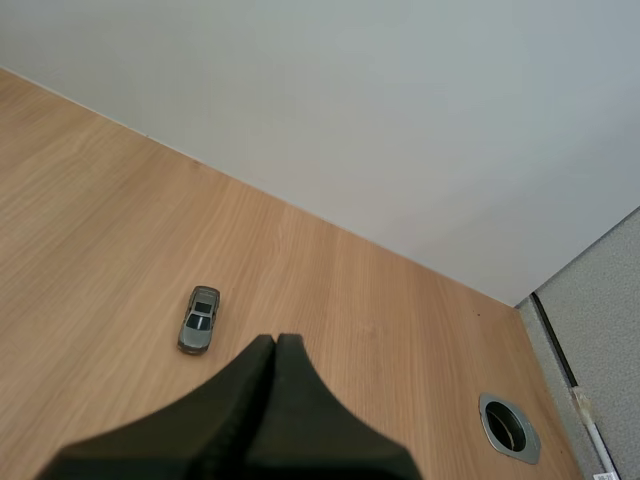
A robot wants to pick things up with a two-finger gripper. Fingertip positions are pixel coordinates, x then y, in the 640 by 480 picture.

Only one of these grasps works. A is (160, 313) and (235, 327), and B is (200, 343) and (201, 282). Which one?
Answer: A

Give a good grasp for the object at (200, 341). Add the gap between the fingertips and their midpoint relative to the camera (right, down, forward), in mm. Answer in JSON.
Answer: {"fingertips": [[171, 315], [223, 329]], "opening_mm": 48, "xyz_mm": [-112, 71, 349]}

